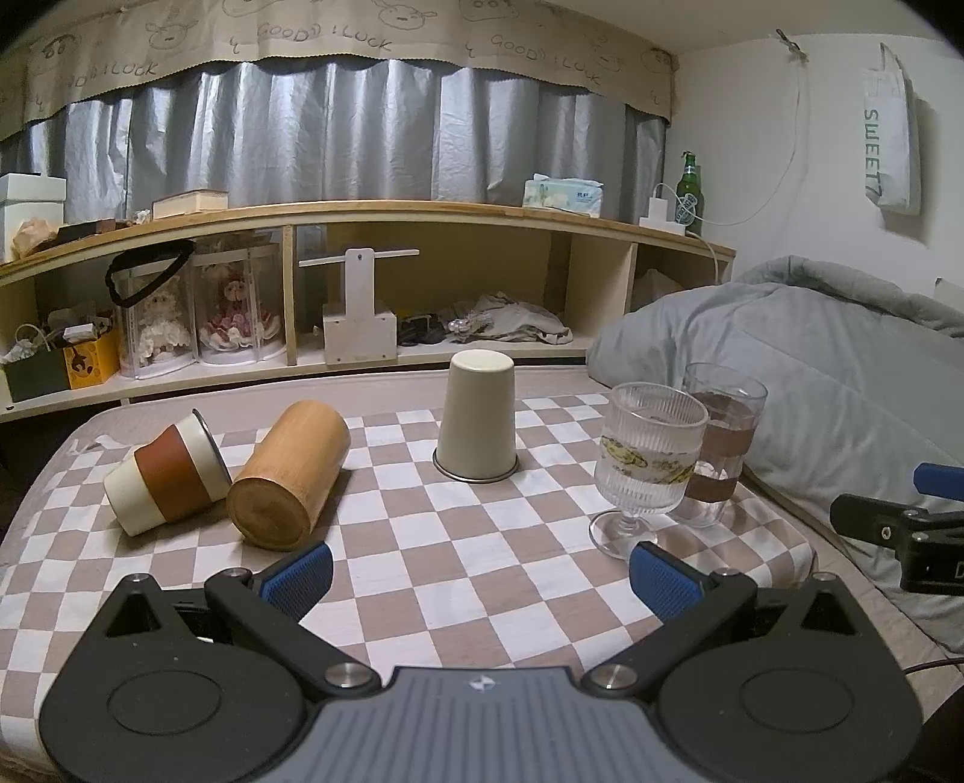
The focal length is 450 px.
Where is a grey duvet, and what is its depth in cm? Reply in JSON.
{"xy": [813, 374], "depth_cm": 49.5}
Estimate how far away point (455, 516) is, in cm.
35.9
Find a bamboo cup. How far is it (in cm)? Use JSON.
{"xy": [291, 475], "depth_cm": 29.1}
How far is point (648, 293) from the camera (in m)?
1.062
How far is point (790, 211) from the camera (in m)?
0.766
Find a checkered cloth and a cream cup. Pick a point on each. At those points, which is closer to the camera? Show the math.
Checkered cloth: at (457, 541), depth ≈ 33.2 cm
Cream cup: at (476, 418), depth ≈ 38.5 cm
Depths: 33.2 < 38.5
Closer to the camera: checkered cloth
